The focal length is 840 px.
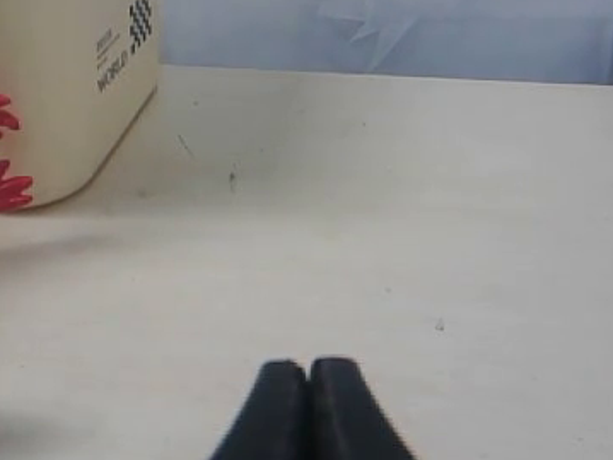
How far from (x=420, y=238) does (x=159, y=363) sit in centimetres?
16.7

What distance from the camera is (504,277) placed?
1.461 ft

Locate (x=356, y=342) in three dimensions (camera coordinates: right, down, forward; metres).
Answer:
(0.023, 0.053, 0.401)

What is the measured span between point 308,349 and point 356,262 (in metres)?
0.074

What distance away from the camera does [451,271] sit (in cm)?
45.1

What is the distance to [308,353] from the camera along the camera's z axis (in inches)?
15.55

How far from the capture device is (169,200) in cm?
50.6

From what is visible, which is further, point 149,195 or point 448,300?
point 149,195

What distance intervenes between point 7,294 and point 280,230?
14.9 centimetres

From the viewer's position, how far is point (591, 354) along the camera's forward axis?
0.398 meters

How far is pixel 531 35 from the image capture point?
720 millimetres

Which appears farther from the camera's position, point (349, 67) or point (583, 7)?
point (349, 67)

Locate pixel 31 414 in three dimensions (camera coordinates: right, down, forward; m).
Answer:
(-0.116, 0.078, 0.361)

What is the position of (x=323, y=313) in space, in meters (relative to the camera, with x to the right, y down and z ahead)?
(0.008, 0.041, 0.418)

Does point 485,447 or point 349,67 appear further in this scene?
point 349,67

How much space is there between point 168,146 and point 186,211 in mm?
84

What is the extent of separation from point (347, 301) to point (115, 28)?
0.226 meters

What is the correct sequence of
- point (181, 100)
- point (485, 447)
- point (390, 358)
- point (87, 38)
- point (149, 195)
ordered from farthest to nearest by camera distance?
point (181, 100) > point (149, 195) > point (87, 38) > point (390, 358) > point (485, 447)

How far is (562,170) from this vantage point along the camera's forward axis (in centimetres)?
54.3

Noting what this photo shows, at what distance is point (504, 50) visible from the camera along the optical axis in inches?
28.80

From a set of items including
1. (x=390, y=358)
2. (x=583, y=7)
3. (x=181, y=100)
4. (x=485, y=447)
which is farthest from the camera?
(x=583, y=7)

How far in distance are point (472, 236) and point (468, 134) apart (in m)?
0.128

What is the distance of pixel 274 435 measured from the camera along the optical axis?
0.094 metres
